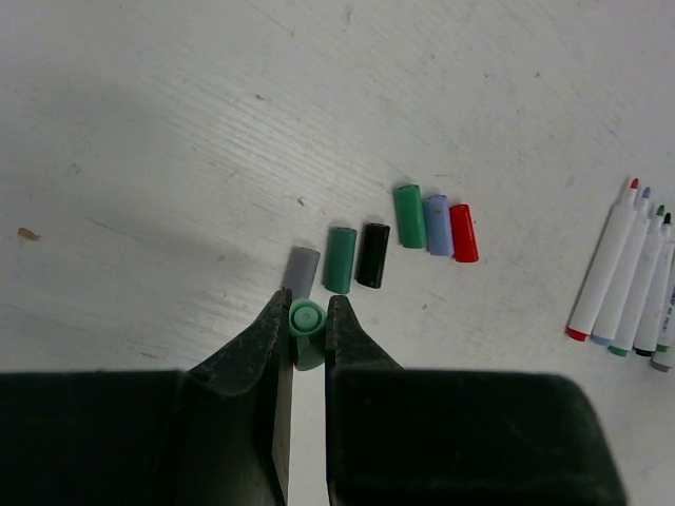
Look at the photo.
The range from the camera to the tabletop @ <158, 127> is sixteen centimetres.
The pale green cap @ <307, 339> and the spot at pixel <148, 36> differ in depth, and the closer of them is the pale green cap @ <307, 339>.
From the viewpoint of this photo, the grey cap @ <302, 272> is twenty centimetres away.
